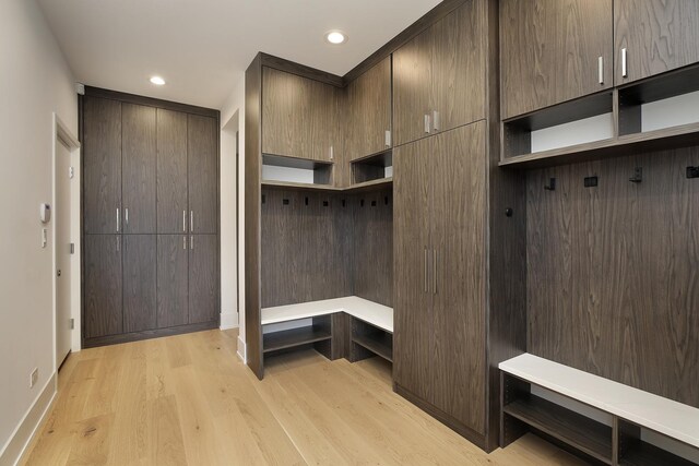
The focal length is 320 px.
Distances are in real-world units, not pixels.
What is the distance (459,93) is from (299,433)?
2.36m

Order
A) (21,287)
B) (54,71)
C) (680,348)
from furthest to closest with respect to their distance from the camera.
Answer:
(54,71)
(21,287)
(680,348)

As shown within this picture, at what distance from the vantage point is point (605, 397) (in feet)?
4.99

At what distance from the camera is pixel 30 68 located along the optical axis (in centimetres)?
201

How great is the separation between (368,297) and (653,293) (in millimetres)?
2273

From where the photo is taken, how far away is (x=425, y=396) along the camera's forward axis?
7.29ft

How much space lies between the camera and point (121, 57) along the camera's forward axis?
2.75m

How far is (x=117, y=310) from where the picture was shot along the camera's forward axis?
3.50m

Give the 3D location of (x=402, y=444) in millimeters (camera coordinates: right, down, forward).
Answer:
(318, 1271, 1913)

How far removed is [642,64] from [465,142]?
2.66ft

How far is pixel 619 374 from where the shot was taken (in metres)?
1.68

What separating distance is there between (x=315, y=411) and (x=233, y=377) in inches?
36.7

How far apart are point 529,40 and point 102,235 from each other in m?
4.15

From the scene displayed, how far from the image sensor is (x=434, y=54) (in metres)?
2.15

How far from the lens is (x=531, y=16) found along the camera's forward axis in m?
1.73

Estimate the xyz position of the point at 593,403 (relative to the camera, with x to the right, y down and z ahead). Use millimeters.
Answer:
(1145, 799, 1496)

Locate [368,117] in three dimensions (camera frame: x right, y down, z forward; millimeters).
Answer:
(167, -1014, 2795)

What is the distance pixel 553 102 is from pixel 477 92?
40 cm

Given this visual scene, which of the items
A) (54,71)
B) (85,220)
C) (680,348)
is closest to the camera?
(680,348)

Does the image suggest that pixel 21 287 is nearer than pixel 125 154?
Yes

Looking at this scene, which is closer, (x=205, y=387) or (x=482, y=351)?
(x=482, y=351)

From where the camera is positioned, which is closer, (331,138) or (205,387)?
(205,387)

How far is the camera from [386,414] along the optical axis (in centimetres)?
223
